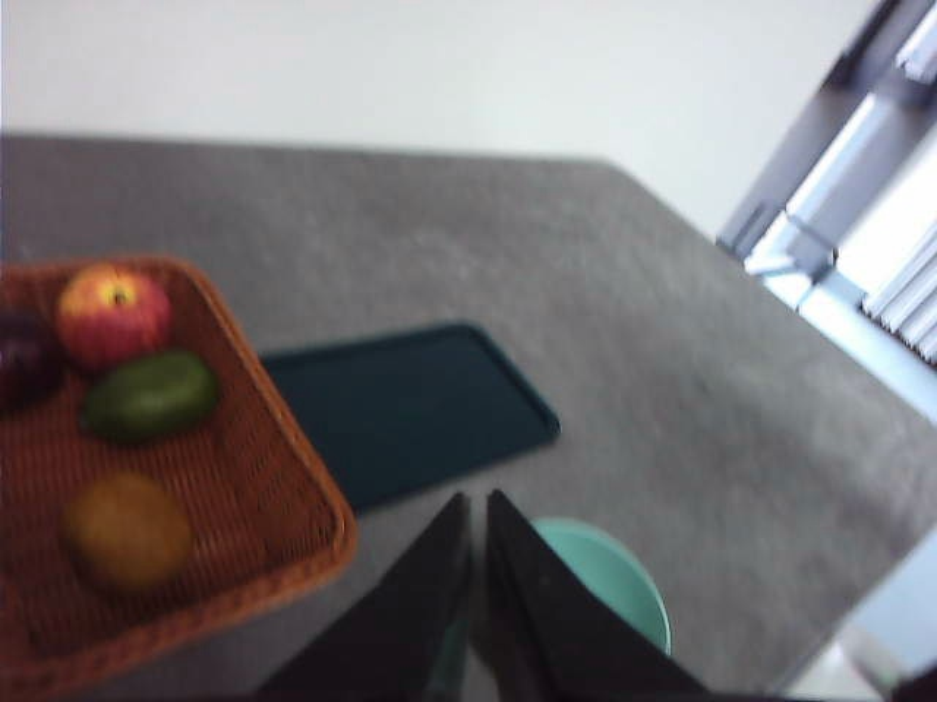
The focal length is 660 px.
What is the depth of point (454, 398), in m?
0.598
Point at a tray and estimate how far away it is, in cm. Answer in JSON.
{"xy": [396, 411], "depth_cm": 55.9}
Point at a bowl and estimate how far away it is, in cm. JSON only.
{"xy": [608, 576], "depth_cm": 47.3}
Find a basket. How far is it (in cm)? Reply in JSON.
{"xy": [295, 481], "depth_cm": 41.2}
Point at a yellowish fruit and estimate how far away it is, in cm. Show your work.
Position in the image: (128, 531)
Opposite edges: (94, 483), (170, 580)
Size in pixels = sqrt((170 - 94)^2 + (580 - 483)^2) = 123 px
Real size: about 6.6 cm
Distance = focal length * real size / size in pixels = 660 * 6.6 / 123 = 35.4 cm
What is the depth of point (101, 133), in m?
0.712
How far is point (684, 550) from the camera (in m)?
0.569
